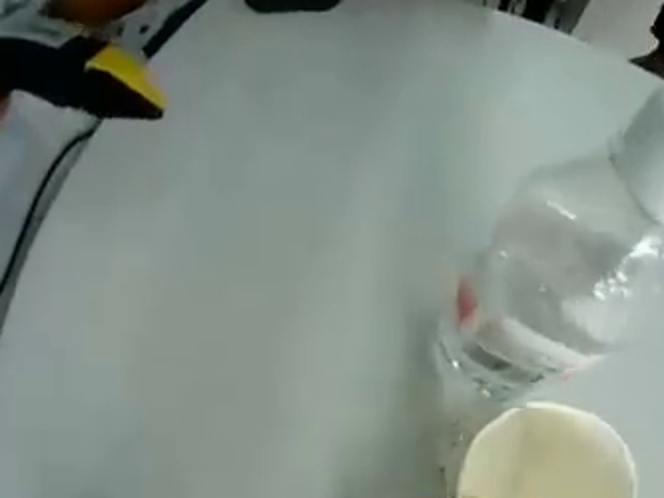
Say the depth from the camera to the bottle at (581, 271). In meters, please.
0.089 meters

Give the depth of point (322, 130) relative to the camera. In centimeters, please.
28.7 centimeters

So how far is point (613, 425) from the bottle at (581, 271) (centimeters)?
16.7 centimeters

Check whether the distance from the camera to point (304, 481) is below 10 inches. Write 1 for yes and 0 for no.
1

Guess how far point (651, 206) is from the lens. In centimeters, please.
6.5 centimeters

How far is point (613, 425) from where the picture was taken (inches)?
7.2 inches

